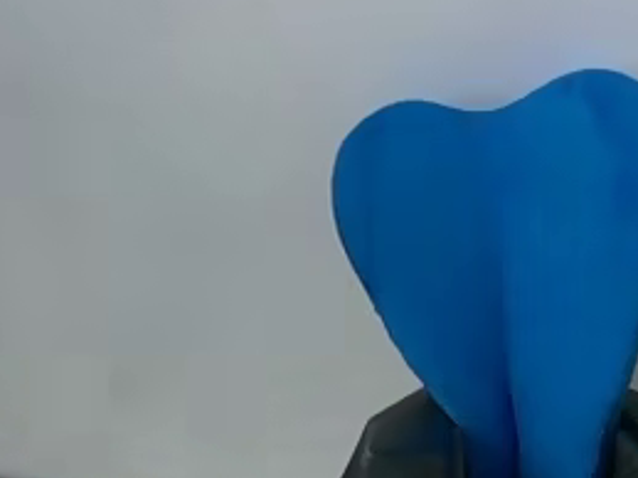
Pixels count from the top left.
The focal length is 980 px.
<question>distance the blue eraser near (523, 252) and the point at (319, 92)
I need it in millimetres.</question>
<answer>About 40 millimetres apart.</answer>
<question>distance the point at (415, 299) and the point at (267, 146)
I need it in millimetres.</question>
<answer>About 43 millimetres apart.</answer>
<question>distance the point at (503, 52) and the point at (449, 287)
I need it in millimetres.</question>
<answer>About 35 millimetres apart.</answer>
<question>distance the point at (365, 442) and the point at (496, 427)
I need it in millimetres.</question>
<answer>About 12 millimetres apart.</answer>
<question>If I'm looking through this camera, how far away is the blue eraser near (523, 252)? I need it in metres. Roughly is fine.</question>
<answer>Depth: 0.09 metres.</answer>
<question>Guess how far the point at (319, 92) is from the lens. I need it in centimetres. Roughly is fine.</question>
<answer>Maybe 12 centimetres.</answer>
